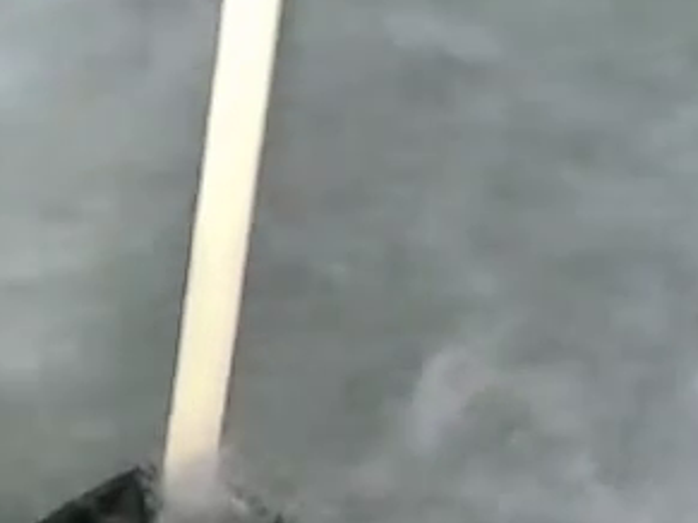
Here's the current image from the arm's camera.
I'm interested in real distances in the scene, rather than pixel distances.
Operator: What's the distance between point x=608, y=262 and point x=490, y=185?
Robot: ~1.6 centimetres
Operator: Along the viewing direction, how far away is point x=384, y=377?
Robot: Around 12.3 centimetres.
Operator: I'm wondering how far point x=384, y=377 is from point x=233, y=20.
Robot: Somewhere around 4.2 centimetres.
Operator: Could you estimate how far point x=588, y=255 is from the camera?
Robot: Roughly 12.4 centimetres.
